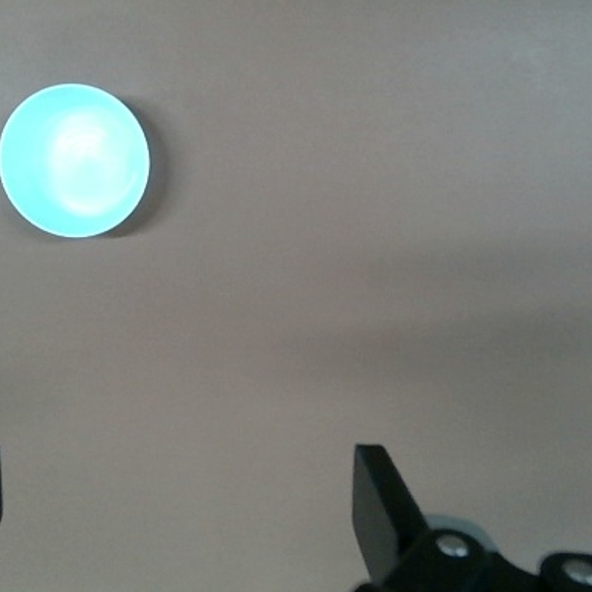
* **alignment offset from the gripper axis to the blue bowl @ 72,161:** 4 in left; 3 in up
